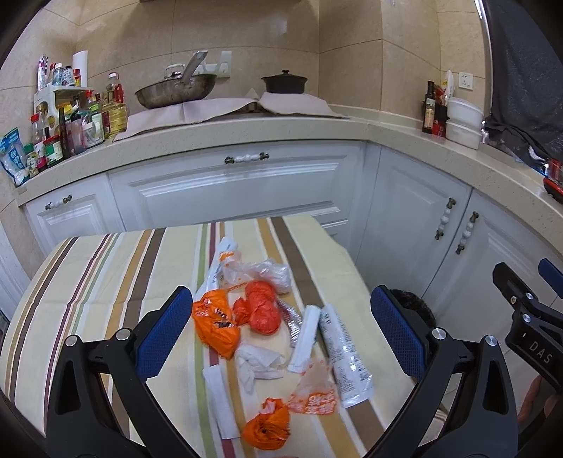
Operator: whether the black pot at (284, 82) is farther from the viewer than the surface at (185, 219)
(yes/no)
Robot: Yes
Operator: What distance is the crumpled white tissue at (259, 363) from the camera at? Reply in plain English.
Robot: The depth is 19.9 centimeters.
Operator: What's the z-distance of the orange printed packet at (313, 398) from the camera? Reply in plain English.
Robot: Looks like 17.6 centimeters.
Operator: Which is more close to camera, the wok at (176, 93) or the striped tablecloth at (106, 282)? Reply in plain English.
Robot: Going with the striped tablecloth.
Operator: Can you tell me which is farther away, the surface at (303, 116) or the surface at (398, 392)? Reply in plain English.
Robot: The surface at (303, 116), it's more distant.
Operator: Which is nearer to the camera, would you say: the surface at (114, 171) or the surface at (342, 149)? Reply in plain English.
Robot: The surface at (114, 171) is closer.
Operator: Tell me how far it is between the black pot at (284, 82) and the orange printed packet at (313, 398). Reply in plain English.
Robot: Best guess: 89.7 centimeters.
